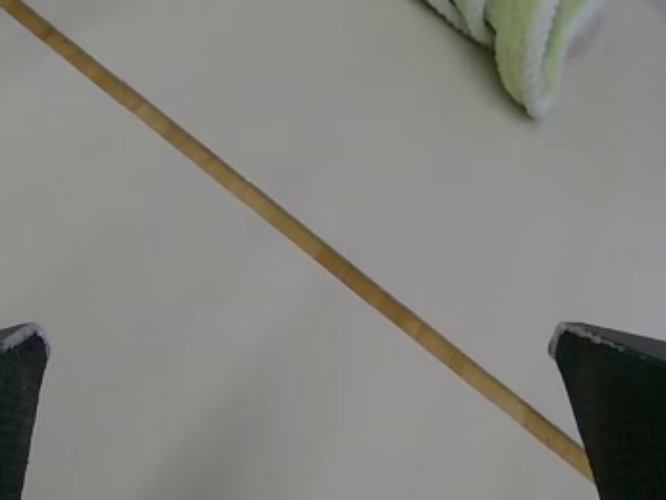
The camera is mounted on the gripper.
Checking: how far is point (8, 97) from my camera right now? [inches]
About 8.9 inches
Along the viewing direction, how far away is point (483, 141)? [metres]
About 0.347 metres
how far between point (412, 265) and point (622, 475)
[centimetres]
About 18.8 centimetres
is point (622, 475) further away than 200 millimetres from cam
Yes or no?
No
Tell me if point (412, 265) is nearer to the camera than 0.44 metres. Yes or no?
Yes
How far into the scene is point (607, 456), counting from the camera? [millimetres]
About 92 millimetres
